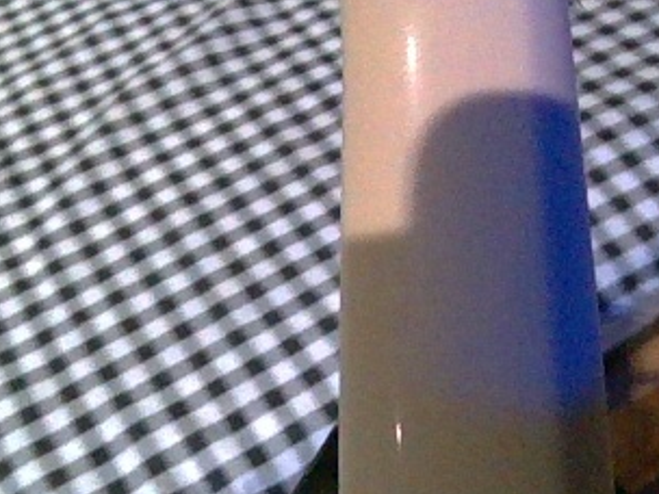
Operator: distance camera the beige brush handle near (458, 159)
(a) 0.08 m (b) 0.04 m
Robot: (a)
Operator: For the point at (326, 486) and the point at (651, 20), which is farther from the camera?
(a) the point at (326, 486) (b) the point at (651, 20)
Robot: (b)
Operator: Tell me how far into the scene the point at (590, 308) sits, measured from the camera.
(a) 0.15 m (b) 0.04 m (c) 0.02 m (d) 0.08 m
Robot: (d)
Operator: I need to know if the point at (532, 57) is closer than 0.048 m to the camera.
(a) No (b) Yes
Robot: (a)
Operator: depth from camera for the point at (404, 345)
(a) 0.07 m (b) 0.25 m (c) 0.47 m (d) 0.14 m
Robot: (a)
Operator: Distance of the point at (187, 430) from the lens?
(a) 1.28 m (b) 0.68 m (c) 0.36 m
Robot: (c)
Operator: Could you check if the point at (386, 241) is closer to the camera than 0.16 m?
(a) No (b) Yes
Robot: (b)
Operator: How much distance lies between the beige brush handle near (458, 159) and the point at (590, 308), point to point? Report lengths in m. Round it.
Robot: 0.02 m.
